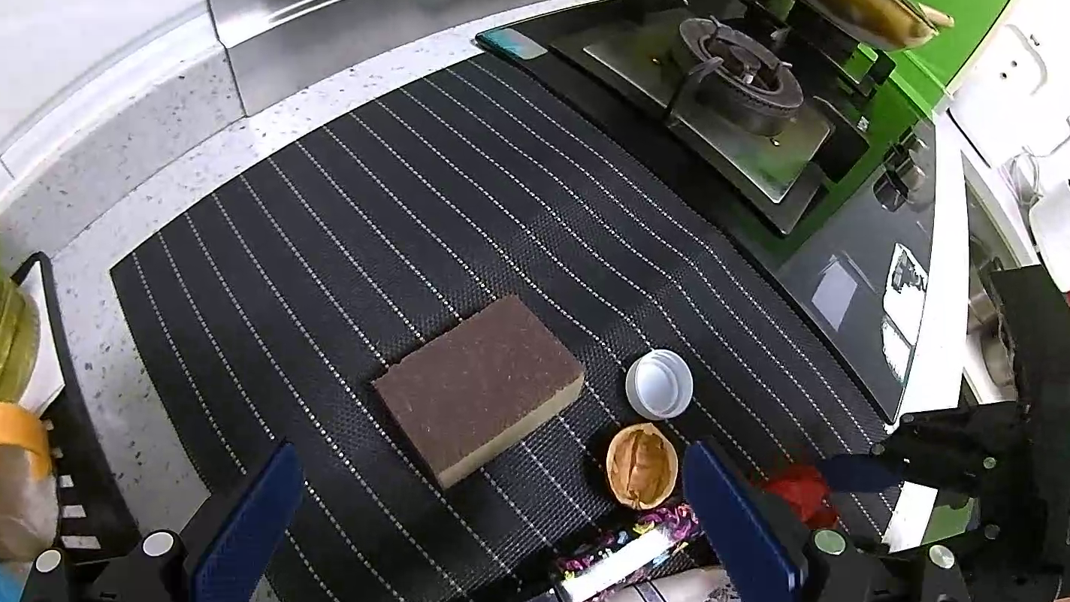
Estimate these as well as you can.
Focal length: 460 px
30mm wide hole, the brown sponge block pass or not
Answer: No.
Range to the brown sponge block? A rough figure will do.
Answer: 172mm.
